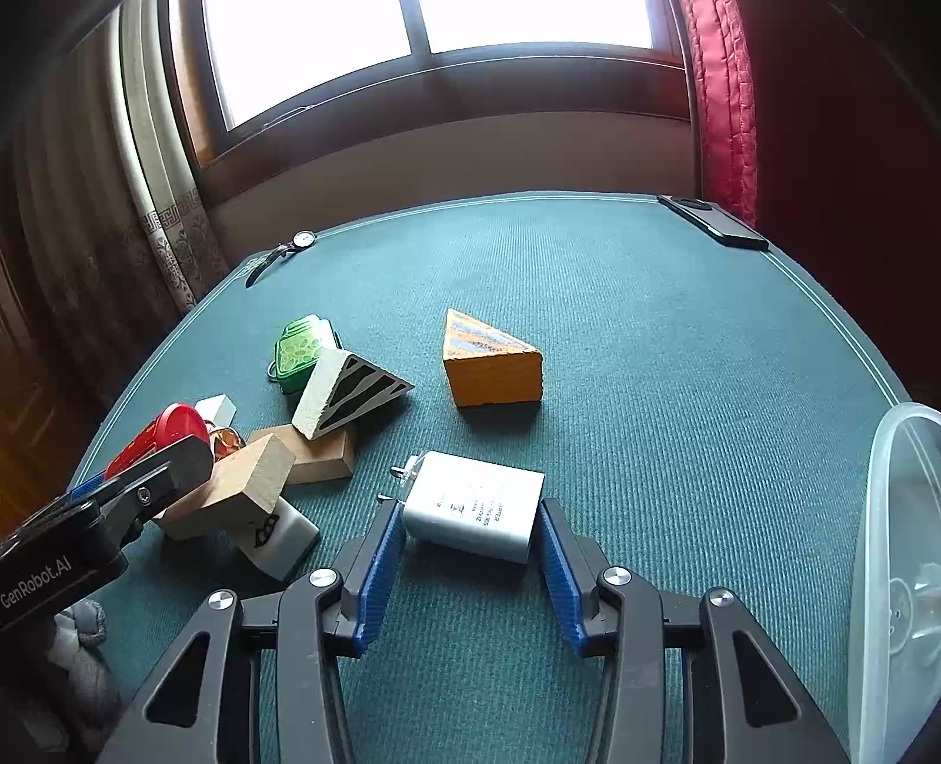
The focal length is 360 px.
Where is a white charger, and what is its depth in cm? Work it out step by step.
Pixel: (474, 515)
Edges: (404, 493), (534, 519)
Span in pixels = sqrt((534 - 404)^2 + (519 - 493)^2) = 133 px
Physical span: about 4.3 cm
Distance from the camera = focal length * physical span / span in pixels = 360 * 4.3 / 133 = 11.6 cm
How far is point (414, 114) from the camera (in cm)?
47.1
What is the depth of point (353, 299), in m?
0.273
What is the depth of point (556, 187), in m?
0.543
